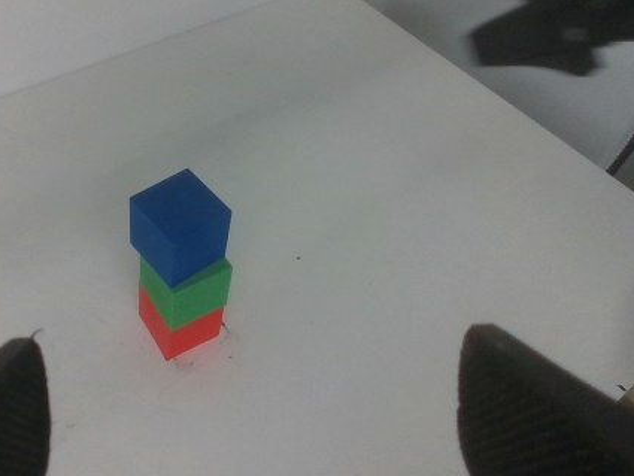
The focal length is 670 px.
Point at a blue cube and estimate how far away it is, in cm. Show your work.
Location: (179, 217)
Edge pixels: (137, 250), (219, 201)
Size in the image = sqrt((219 - 137)^2 + (250 - 201)^2) = 96 px
Physical size: about 6.9 cm
Distance from the camera = focal length * physical size / size in the image = 670 * 6.9 / 96 = 48.2 cm
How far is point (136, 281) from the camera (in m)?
0.589
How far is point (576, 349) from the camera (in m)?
0.575
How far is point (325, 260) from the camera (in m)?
0.615
